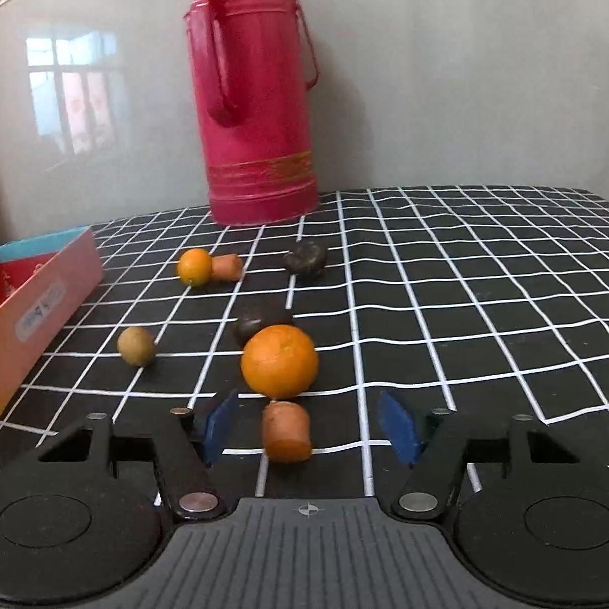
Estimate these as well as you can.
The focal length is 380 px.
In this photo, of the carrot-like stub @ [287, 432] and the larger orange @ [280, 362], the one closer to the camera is the carrot-like stub.
